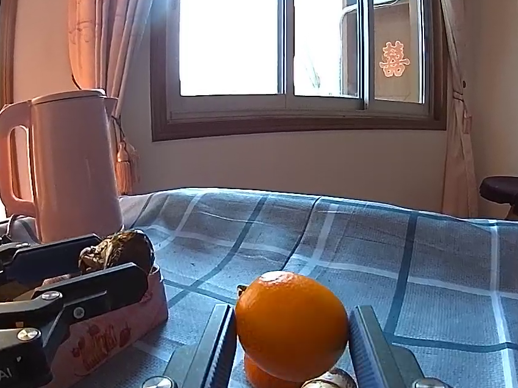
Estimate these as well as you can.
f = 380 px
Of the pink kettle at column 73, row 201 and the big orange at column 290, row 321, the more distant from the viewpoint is the pink kettle.
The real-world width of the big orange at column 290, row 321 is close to 4 cm.
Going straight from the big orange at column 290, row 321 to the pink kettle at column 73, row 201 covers 47 cm.
